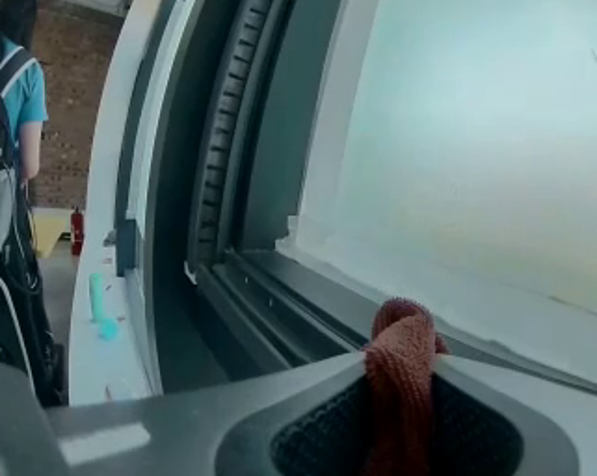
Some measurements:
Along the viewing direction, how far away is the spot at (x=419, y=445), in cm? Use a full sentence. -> The distance from the camera to the spot at (x=419, y=445) is 7.9 centimetres.
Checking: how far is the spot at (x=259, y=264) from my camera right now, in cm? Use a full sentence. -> The spot at (x=259, y=264) appears at a camera distance of 23.1 centimetres.
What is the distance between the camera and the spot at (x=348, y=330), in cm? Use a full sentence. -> The spot at (x=348, y=330) is at a depth of 14.5 centimetres.
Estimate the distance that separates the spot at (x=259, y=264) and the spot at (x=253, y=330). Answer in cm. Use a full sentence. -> Taking depth into account, the spot at (x=259, y=264) and the spot at (x=253, y=330) are 7.3 centimetres apart.
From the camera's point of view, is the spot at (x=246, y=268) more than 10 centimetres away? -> Yes.
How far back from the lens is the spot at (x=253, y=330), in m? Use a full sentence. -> The range from the camera to the spot at (x=253, y=330) is 0.165 metres.
